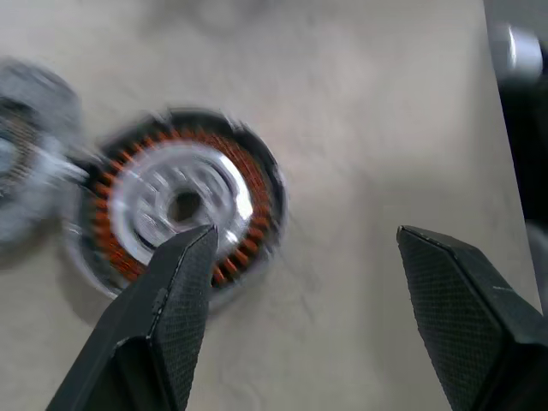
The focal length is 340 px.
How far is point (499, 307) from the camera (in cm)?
6.1
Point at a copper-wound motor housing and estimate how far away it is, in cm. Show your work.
Location: (183, 169)
Opposite edges: (66, 194), (285, 216)
Size in pixels = √((285 - 66)² + (216 - 194)²) = 220 px
Real size ≈ 9.9 cm
Distance from the camera = focal length · real size / size in pixels = 340 · 9.9 / 220 = 15.3 cm
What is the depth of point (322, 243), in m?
0.154
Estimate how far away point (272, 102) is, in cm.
17.6
